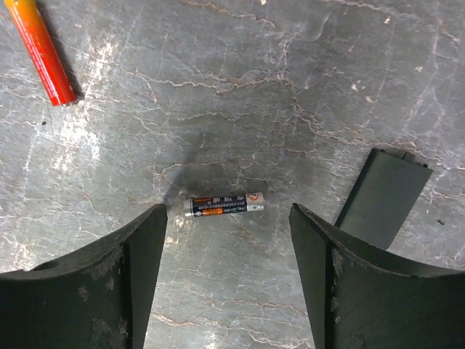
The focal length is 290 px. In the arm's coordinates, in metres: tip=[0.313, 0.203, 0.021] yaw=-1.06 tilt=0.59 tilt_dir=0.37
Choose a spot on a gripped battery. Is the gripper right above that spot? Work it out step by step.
Gripped battery: pixel (200, 206)
Where the gripper would land: (226, 206)
Gap right in the picture ≈ -0.013 m
Gap up in the picture ≈ -0.001 m
Picture right, in the arm's axes = (cos(yaw), sin(yaw)) = (cos(-1.06), sin(-1.06)) = (0.489, -0.872)
Picture up, in the arm's axes = (-sin(yaw), cos(yaw)) = (0.872, 0.489)
Move = gap right × picture right + gap up × picture up = -0.013 × (0.489, -0.872) + (-0.001) × (0.872, 0.489) = (-0.007, 0.011) m
Target = tip + move = (0.313, 0.203) + (-0.007, 0.011) = (0.306, 0.214) m
Distance to move = √((-0.007)² + 0.011²) = 0.013 m
Lined up (within 0.02 m)? 0.013 < 0.02, so yes
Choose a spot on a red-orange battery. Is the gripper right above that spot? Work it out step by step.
Red-orange battery: pixel (27, 19)
Where the gripper would land: (226, 206)
Gap right in the picture ≈ -0.079 m
Gap up in the picture ≈ 0.088 m
Picture right, in the arm's axes = (cos(yaw), sin(yaw)) = (cos(-1.06), sin(-1.06)) = (0.489, -0.872)
Picture up, in the arm's axes = (-sin(yaw), cos(yaw)) = (0.872, 0.489)
Move = gap right × picture right + gap up × picture up = -0.079 × (0.489, -0.872) + 0.088 × (0.872, 0.489) = (0.038, 0.112) m
Target = tip + move = (0.313, 0.203) + (0.038, 0.112) = (0.351, 0.315) m
Distance to move = √(0.038² + 0.112²) = 0.118 m
Lined up (within 0.02 m)? 0.118 ≥ 0.02, so no
